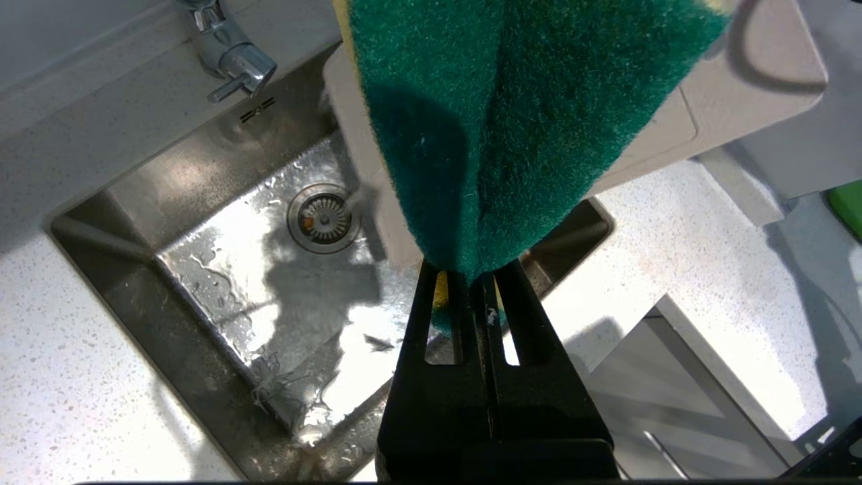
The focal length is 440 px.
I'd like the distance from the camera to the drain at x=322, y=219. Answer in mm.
726 millimetres

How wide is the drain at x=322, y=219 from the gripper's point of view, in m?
0.104 metres

